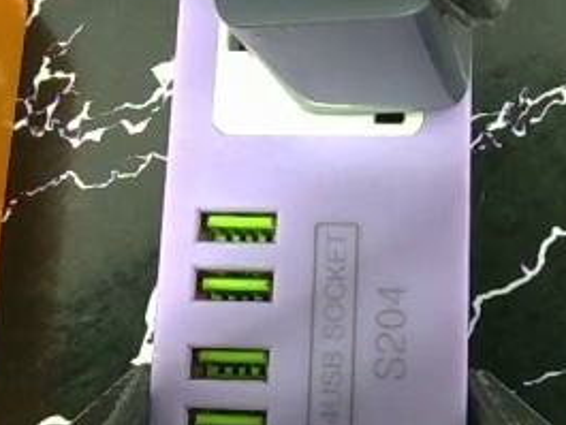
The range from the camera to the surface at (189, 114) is 13.9 cm.
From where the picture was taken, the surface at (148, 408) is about 12.8 cm away.
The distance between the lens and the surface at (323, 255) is 12.9 cm.
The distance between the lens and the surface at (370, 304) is 12.6 cm.
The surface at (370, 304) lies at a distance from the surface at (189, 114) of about 4.3 cm.
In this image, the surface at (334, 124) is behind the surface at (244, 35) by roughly 2.7 cm.
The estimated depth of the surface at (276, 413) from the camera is 12.4 cm.
